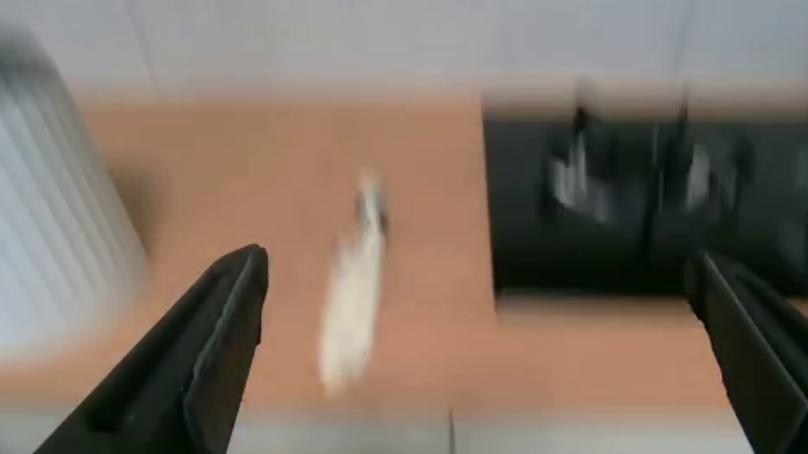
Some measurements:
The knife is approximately 5.0 cm in width.
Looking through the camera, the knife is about 50.5 cm away.
